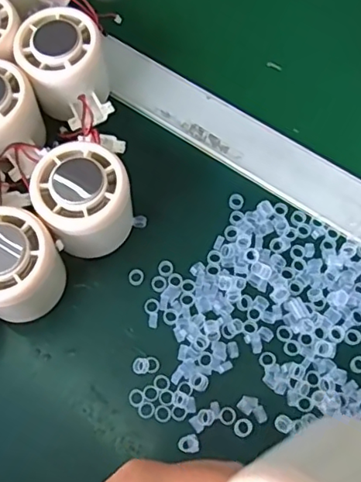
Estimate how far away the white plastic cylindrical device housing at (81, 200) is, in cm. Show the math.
Endpoints: (81, 141), (81, 258)
Physical size ≈ 7.1 cm
Size in pixels = 258 − 141 = 117 px
Focal length ≈ 560 px
Depth = focal length × physical size ÷ size in pixels = 560 × 7.1 ÷ 117 = 34.0 cm
